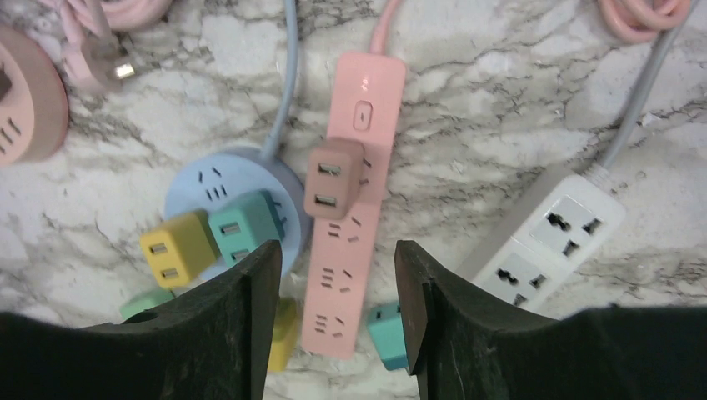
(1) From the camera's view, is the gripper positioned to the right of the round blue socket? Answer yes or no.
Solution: Yes
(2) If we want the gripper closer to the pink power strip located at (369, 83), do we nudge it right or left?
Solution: Right
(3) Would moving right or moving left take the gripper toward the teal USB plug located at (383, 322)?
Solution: Right
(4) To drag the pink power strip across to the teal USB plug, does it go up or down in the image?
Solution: Down
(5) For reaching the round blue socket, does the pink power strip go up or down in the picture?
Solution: Down
